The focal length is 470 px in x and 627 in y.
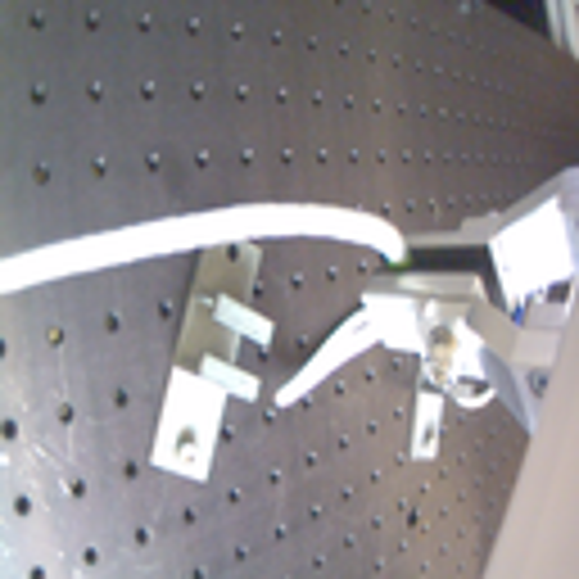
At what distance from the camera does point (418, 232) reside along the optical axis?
31.1cm

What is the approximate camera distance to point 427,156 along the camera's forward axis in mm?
322

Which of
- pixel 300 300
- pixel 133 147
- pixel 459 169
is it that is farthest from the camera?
pixel 459 169

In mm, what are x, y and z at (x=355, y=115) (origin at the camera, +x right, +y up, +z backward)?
(42, 78, -276)

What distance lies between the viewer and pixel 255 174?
0.234m

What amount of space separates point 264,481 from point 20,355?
0.129 meters

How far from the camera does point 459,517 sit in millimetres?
349

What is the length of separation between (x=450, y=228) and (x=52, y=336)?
0.890ft

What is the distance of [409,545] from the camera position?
0.310 metres

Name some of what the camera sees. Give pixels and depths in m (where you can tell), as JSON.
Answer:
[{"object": "fixture", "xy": [210, 359], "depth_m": 0.187}, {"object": "cable", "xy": [205, 232]}]

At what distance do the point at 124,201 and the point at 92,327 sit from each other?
4.2 cm

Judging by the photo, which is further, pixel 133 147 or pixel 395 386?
pixel 395 386

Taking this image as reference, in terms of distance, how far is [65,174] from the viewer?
178 millimetres

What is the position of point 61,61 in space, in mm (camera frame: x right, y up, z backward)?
(-93, 71, -176)

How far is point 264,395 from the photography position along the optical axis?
0.237m

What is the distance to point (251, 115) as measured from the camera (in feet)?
0.761

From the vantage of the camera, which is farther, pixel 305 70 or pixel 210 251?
pixel 305 70

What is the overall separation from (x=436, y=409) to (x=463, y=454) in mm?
57
